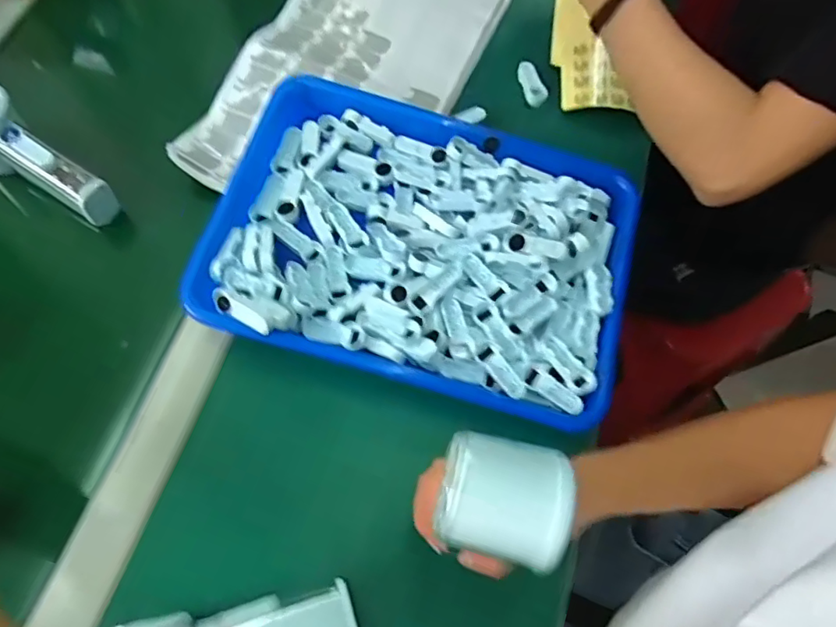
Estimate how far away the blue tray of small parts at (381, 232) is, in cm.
43.7
